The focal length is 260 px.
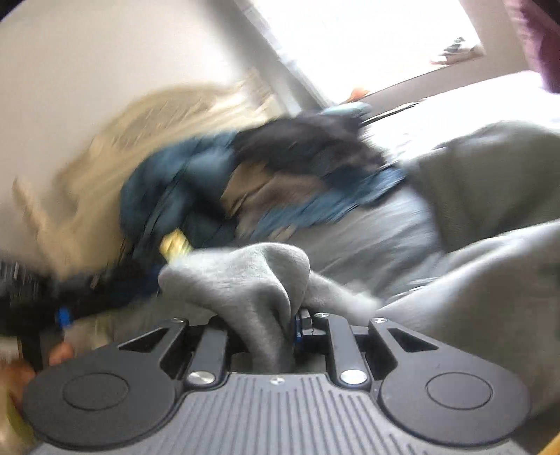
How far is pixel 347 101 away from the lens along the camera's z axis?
2.115 m

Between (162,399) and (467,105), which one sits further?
(467,105)

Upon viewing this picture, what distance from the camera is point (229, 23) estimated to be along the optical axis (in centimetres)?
175.9

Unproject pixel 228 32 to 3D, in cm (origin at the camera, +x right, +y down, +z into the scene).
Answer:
(-43.8, -184.2, 174.0)

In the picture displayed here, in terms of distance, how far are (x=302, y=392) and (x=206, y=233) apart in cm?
85.8

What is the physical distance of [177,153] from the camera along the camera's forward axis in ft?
3.771

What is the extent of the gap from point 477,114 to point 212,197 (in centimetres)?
97.9

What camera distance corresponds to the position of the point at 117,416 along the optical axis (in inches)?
1.47

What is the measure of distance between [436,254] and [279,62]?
2.283 meters

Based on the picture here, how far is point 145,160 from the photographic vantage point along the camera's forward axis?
113.7 centimetres

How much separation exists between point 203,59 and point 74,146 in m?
1.139

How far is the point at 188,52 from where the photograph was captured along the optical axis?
4.769 feet

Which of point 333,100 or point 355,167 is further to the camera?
point 333,100

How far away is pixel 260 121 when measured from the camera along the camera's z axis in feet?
5.996

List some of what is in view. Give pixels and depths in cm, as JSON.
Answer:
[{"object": "cream headboard", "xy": [139, 139], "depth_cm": 120.6}]

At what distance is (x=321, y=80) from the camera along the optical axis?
2.000 metres

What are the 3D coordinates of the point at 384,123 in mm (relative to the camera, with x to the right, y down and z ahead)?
(542, -605, 1170)

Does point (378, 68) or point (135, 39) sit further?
point (378, 68)
